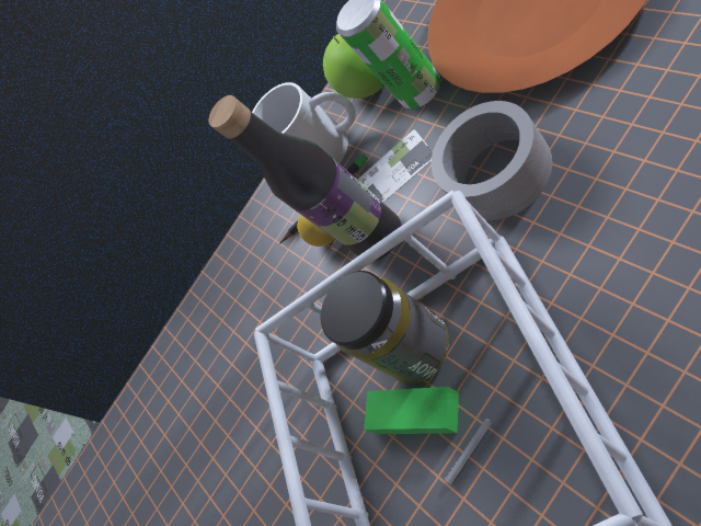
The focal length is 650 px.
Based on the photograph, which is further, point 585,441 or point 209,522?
point 209,522

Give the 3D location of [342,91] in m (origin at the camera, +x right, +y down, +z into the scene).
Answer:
(-0.010, -0.200, 0.755)

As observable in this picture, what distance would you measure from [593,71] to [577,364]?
0.941 ft

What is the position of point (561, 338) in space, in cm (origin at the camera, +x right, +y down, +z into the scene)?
(16.7, 5.9, 51.3)

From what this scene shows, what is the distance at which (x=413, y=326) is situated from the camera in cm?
52.9

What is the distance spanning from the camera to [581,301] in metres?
0.526

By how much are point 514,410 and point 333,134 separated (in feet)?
1.258

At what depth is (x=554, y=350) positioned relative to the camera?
0.511 meters

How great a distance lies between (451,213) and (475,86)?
139 mm

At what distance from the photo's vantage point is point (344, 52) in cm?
72.7

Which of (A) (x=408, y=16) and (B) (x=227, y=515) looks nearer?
(B) (x=227, y=515)

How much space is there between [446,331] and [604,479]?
22.2 cm

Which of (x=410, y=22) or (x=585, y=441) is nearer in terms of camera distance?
(x=585, y=441)

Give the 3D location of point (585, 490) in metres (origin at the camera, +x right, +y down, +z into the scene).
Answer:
(0.170, 0.164, 0.467)

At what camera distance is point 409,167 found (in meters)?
0.698

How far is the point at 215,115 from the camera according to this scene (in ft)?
1.715

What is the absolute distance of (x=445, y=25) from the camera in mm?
737

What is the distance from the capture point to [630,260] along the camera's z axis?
517mm

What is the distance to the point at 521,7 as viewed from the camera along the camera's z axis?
2.274ft

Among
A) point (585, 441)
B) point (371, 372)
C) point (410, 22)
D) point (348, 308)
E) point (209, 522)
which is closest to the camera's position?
point (585, 441)

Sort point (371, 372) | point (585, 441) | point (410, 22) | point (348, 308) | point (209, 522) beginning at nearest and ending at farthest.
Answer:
1. point (585, 441)
2. point (348, 308)
3. point (371, 372)
4. point (209, 522)
5. point (410, 22)

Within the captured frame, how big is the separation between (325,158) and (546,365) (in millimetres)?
270

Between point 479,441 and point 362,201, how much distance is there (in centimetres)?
24.1
